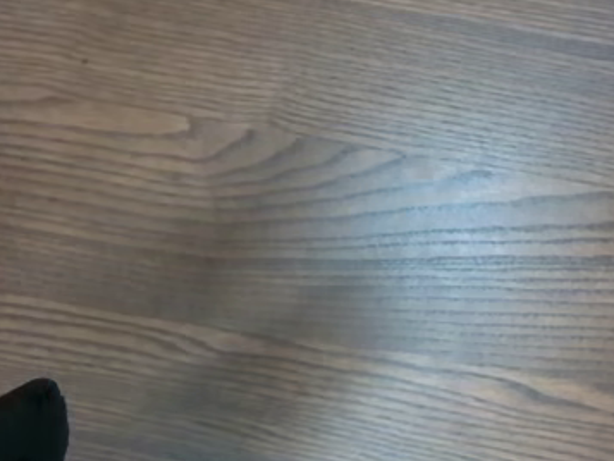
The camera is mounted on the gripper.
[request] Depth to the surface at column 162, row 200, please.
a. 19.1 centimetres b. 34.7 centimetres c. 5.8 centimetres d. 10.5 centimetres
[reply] b. 34.7 centimetres
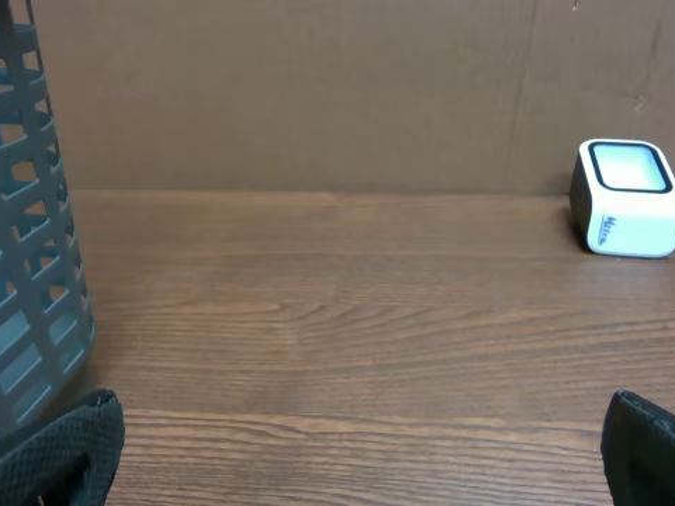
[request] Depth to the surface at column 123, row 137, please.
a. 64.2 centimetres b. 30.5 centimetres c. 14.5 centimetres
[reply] a. 64.2 centimetres
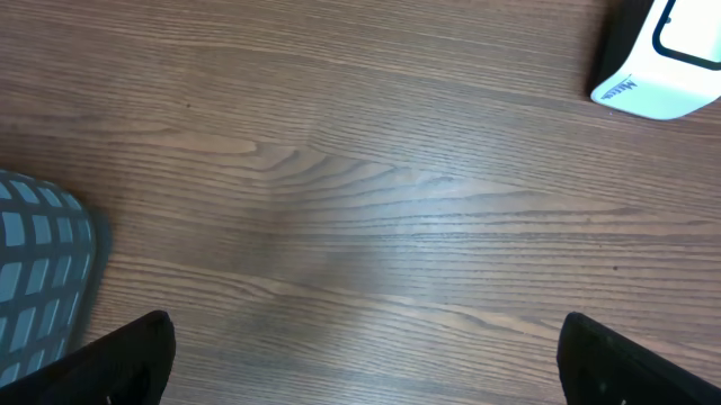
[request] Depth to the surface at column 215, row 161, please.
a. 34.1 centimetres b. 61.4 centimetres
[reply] a. 34.1 centimetres
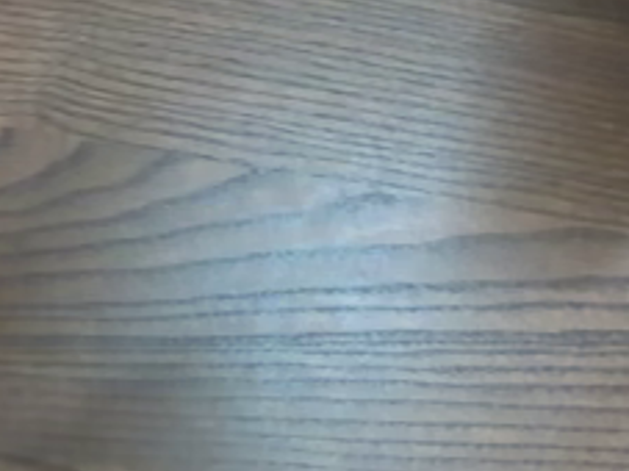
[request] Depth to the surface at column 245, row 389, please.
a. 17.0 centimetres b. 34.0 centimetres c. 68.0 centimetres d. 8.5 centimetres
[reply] b. 34.0 centimetres
